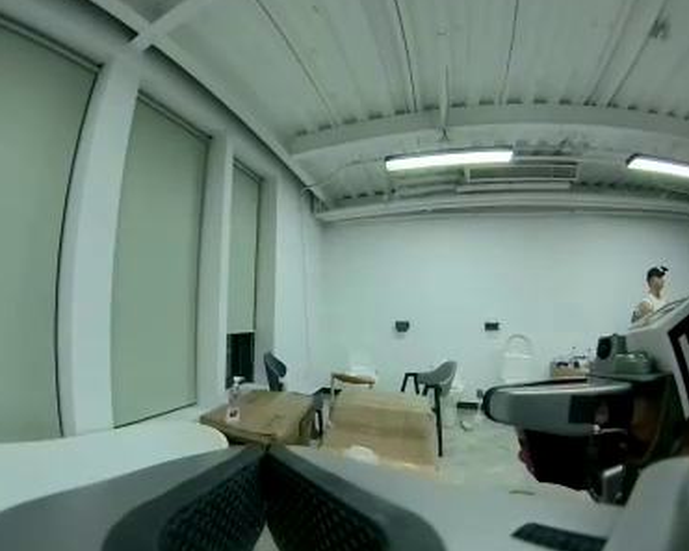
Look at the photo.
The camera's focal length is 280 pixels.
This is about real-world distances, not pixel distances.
Quick check: how far is point (426, 160) from point (400, 321)?
Measured in 3D, the distance from point (426, 160) to point (400, 321) is 205.9 centimeters.
I'd like the distance from the camera to point (121, 336).
Relative to the camera, point (121, 336) sits at a depth of 124.4 centimeters.
Find which of point (426, 160) and point (45, 112) lies farther from the camera.
Of point (426, 160) and point (45, 112), the one with the larger depth is point (426, 160).
How far back from point (86, 260) is point (112, 193) along the optical axis?
Relative to the camera, point (112, 193) is deeper than point (86, 260) by 15.6 centimeters.
Of point (47, 91) and point (400, 321), which is a longer way from the camera?
Between point (47, 91) and point (400, 321), the object deeper in the scene is point (400, 321).
